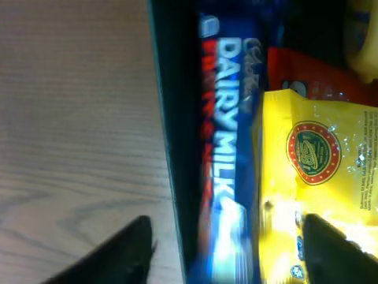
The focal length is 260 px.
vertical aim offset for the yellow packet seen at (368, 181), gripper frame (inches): up 0.4
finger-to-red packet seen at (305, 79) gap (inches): 3.7
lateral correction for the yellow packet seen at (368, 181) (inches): right 2.5
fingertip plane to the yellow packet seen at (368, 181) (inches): 0.8
